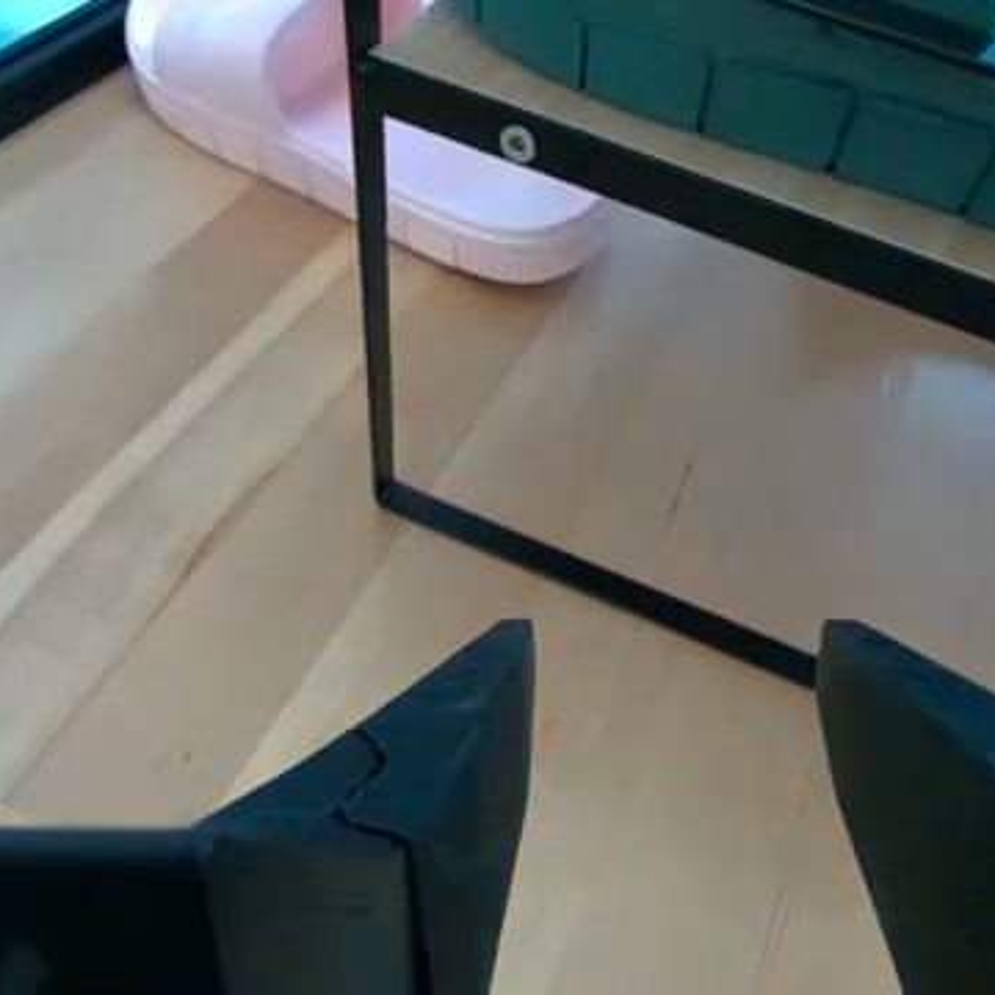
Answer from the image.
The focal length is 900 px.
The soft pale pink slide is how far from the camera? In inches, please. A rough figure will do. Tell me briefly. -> Close to 14 inches.
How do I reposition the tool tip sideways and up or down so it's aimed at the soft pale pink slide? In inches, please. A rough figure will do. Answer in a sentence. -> The move is 6 inches left and 4 inches up.
